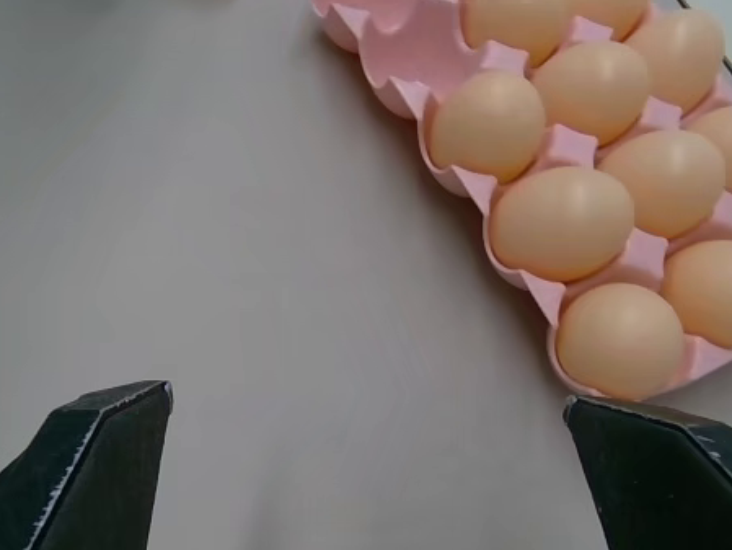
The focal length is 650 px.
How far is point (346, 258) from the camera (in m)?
0.243
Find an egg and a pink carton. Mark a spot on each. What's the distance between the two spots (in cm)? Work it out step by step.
Egg: pixel (618, 340), depth ≈ 20.2 cm
Pink carton: pixel (401, 25), depth ≈ 26.3 cm
Difference in the image plane ≈ 14.6 cm
Depth difference = 26.3 - 20.2 = 6.1 cm
Distance = sqrt(difference in the image plane^2 + depth difference^2) = sqrt(14.6^2 + 6.1^2) = 15.8 cm
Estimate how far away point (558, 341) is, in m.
0.216
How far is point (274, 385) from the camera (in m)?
0.216
